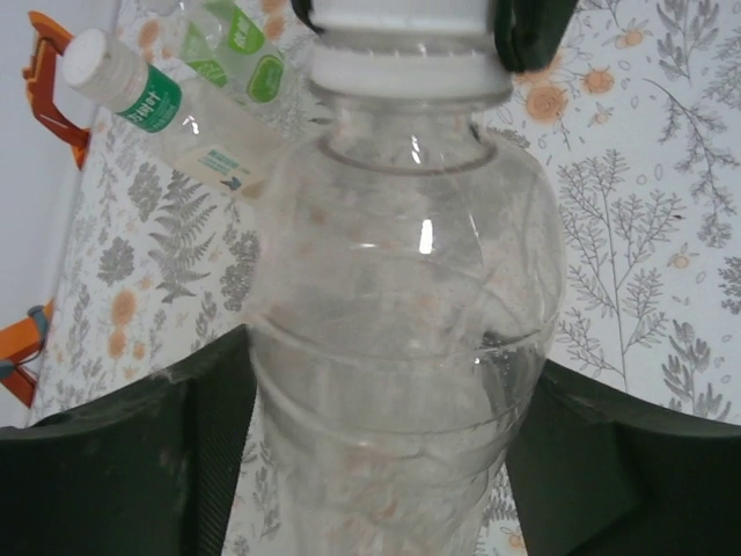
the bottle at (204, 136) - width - 5.4 cm.
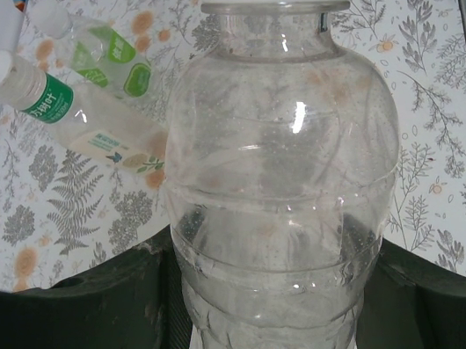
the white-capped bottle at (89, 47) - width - 6.5 cm.
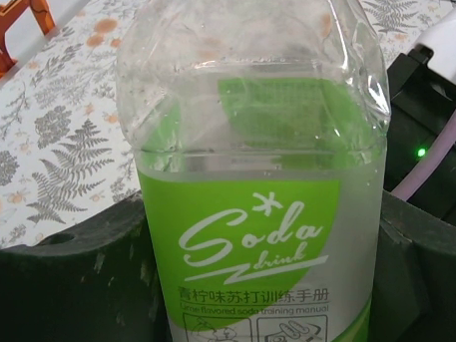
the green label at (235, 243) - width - 3.6 cm.
